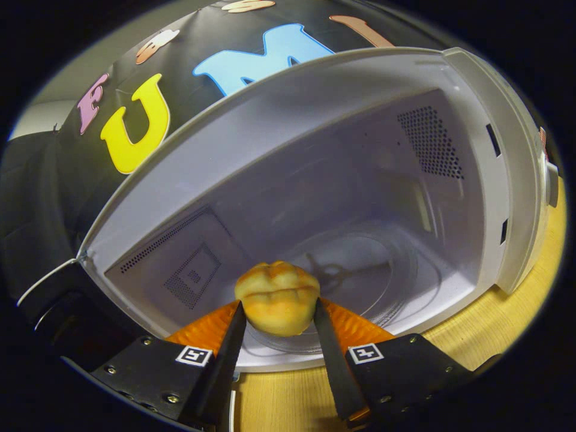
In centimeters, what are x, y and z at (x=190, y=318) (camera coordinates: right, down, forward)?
(-10.3, 12.4, 16.3)

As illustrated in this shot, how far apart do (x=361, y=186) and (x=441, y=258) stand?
189 mm

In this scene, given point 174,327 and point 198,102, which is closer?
point 174,327

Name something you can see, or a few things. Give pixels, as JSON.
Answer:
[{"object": "microwave", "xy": [497, 198]}, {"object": "bun", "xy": [277, 297]}]

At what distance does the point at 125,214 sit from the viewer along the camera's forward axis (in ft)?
0.260

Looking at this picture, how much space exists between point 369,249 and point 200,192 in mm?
232

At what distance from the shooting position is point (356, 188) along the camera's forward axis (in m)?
0.312

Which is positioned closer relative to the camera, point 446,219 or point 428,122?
point 428,122

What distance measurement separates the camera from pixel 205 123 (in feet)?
0.214

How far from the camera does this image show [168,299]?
15.3 cm

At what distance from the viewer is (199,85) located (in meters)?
0.335

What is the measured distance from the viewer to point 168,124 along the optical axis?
368 mm

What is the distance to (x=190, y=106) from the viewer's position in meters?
0.354

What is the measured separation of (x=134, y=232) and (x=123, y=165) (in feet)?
1.732

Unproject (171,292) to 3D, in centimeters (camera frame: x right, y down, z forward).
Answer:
(-12.0, 8.9, 16.2)

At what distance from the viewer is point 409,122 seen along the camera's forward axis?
0.375ft

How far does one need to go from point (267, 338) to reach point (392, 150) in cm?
26.8

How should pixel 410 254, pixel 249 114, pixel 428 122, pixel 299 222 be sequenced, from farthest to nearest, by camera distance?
pixel 299 222 > pixel 410 254 > pixel 428 122 > pixel 249 114
